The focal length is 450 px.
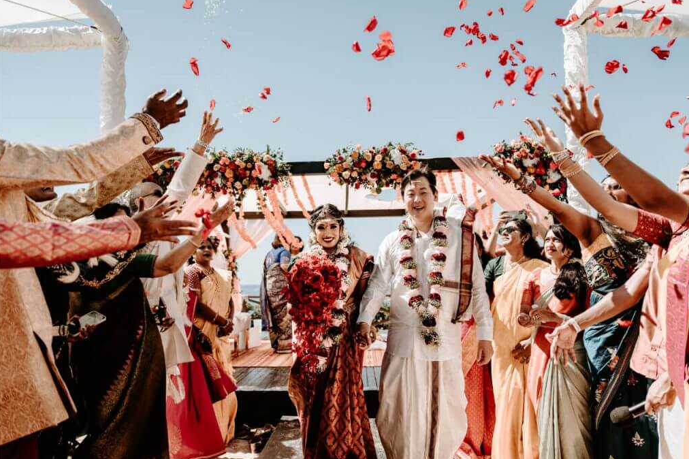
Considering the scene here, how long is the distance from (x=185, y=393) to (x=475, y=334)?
276 centimetres

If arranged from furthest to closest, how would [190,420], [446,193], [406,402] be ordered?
[446,193], [190,420], [406,402]

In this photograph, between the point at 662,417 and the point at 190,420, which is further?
the point at 190,420

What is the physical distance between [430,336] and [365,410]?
2.58ft

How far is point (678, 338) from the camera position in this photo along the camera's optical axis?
68.8 inches

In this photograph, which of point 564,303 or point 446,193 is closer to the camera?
point 564,303

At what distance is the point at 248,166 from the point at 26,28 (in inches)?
183

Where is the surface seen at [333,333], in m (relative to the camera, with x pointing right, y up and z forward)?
(-0.08, -0.77, 3.33)

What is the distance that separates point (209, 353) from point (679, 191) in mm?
3865

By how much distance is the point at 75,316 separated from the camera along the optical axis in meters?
2.26

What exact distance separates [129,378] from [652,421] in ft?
9.66

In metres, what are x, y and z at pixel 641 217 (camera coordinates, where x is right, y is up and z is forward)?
(1.29, 0.05, 1.95)

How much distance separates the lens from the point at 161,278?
3.03 m

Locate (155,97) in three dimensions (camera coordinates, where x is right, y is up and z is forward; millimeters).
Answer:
(-842, 587, 2010)

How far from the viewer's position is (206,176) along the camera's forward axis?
282 inches

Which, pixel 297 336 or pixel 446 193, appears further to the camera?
pixel 446 193

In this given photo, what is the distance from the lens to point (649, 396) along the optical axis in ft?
6.40

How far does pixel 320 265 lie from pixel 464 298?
1.10 metres

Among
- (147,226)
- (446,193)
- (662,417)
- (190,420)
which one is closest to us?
(147,226)

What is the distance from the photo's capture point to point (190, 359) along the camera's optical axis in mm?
3212

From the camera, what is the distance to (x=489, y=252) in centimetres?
526

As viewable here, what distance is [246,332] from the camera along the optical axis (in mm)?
9217

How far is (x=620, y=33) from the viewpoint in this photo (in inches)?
324
